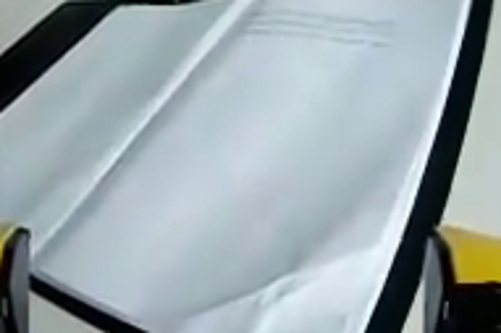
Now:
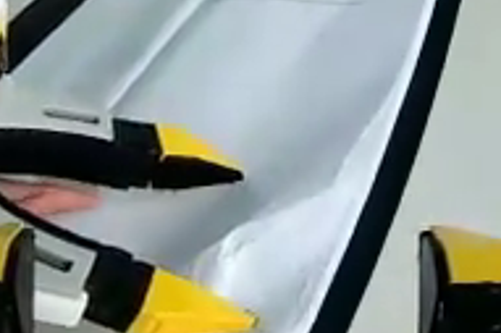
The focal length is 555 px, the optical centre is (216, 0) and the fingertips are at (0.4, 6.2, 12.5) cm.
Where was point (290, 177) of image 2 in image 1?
[324, 217]
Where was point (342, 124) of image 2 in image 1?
[373, 166]
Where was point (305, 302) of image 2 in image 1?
out of view
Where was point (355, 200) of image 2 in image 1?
[389, 244]
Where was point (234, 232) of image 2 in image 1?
[277, 281]
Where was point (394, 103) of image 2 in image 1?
[424, 146]
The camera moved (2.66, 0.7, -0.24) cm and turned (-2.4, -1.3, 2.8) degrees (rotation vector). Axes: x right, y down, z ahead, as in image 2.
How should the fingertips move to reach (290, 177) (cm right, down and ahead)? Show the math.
Same point in image 1: (324, 217)
Lens distortion: too large to triangulate
Depth ≈ 25.1 cm
Right of the camera ≈ 3.5 cm
Down from the camera ≈ 8.4 cm
From the fingertips = (right, down, depth) - fingertips = (3.5, 8.4, 25.1) - (0.4, 6.2, 12.5) = (3.1, 2.2, 12.6) cm
Would closing now pinch that exact spot? no
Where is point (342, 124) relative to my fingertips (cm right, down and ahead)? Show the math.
Same point in image 1: (373, 166)
Lens distortion: too large to triangulate
Depth ≈ 26.9 cm
Right of the camera ≈ 6.3 cm
Down from the camera ≈ 6.2 cm
From the fingertips = (right, down, depth) - fingertips = (6.3, 6.2, 26.9) - (0.4, 6.2, 12.5) = (5.9, 0.0, 14.4) cm
Would closing now pinch that exact spot? no
